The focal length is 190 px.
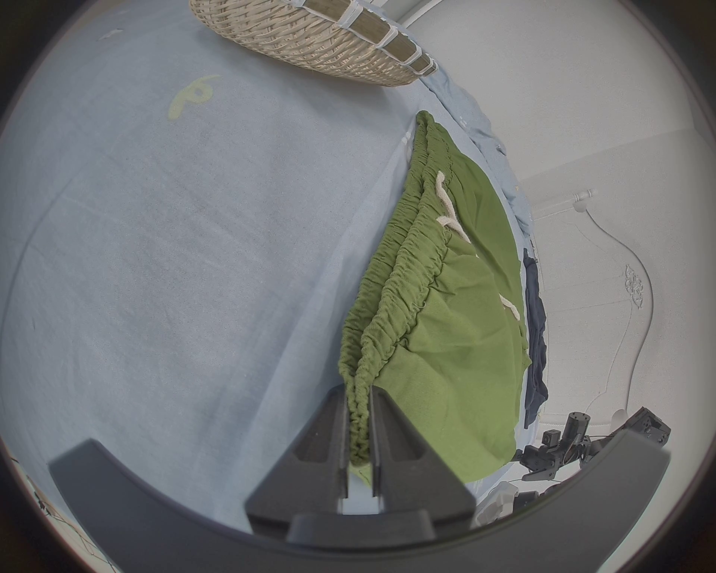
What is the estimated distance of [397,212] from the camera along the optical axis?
0.130 m

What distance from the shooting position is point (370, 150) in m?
0.140

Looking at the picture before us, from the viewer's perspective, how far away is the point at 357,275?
0.361ft

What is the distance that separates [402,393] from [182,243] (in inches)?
4.99

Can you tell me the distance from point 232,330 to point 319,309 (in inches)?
1.61

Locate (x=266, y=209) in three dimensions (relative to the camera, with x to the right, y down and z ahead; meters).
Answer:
(-0.045, -0.038, 0.085)

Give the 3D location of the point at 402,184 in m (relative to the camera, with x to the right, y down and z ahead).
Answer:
(0.039, -0.089, 0.155)

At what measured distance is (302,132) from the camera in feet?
0.341

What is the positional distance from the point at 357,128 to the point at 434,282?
14.2 cm

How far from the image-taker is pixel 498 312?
13.1cm

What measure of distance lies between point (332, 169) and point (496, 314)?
15.9cm

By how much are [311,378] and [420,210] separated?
0.124 metres

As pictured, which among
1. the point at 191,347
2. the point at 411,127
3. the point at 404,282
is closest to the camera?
the point at 191,347

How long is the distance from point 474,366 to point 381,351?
0.089 m

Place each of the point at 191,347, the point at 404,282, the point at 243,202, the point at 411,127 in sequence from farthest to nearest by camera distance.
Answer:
the point at 411,127, the point at 404,282, the point at 243,202, the point at 191,347

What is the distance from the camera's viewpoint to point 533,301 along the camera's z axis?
1.719ft

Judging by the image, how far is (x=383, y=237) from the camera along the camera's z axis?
121 mm

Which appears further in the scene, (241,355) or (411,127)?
(411,127)

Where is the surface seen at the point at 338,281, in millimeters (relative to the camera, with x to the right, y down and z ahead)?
(-10, -3, 103)

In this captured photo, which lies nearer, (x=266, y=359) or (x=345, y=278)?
(x=266, y=359)

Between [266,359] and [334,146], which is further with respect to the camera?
[334,146]

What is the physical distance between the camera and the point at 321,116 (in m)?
0.116

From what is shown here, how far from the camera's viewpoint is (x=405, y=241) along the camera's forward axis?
11.4cm
